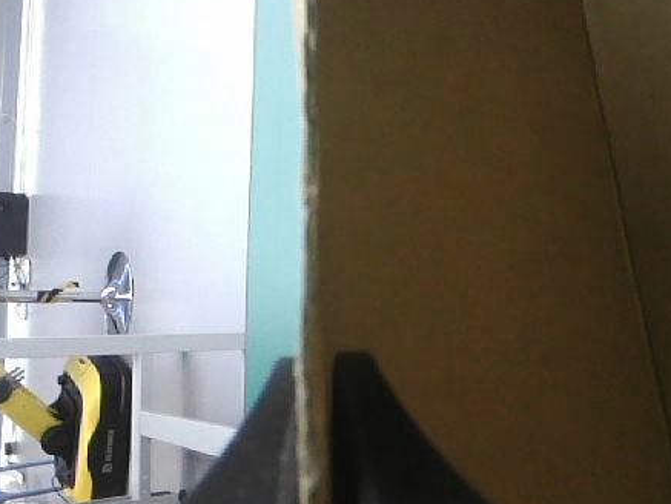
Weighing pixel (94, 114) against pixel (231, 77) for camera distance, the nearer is pixel (231, 77).
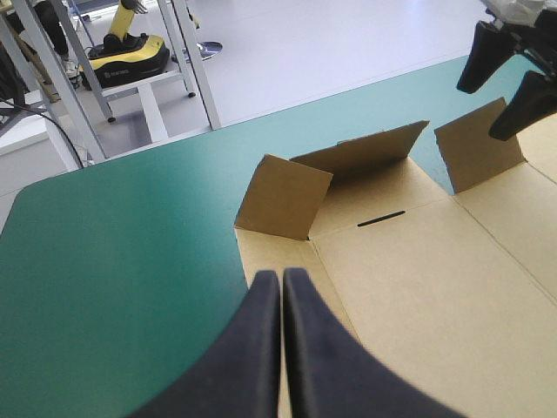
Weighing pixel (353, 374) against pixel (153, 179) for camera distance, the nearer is pixel (353, 374).
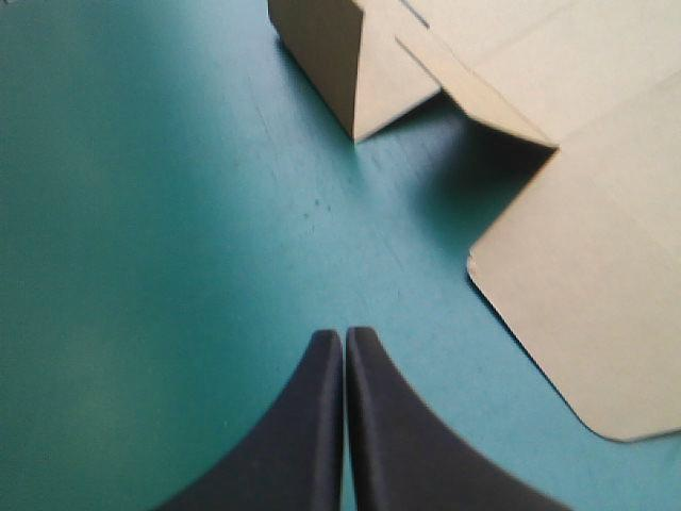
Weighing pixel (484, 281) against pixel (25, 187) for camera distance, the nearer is pixel (484, 281).
